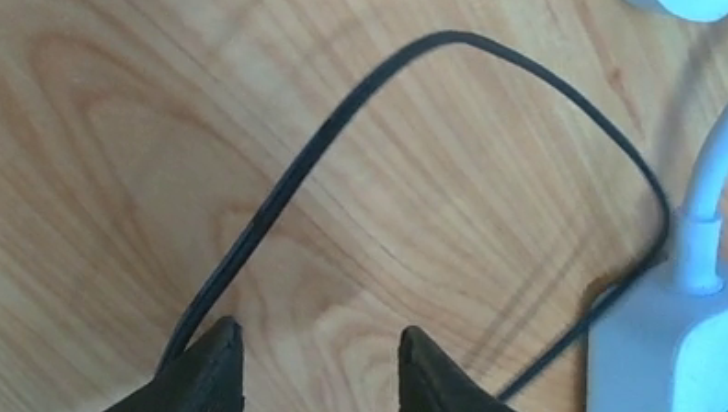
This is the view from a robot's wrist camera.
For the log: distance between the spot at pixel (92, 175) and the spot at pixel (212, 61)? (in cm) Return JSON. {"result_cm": 2.7}
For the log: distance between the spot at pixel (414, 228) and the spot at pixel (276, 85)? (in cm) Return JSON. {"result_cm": 4.4}
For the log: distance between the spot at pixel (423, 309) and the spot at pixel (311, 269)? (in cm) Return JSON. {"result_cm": 3.1}
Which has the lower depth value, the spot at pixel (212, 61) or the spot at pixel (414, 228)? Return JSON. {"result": "spot at pixel (212, 61)"}
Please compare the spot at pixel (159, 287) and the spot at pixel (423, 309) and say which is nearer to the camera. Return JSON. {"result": "spot at pixel (159, 287)"}
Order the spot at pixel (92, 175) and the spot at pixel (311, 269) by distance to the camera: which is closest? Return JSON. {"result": "spot at pixel (92, 175)"}
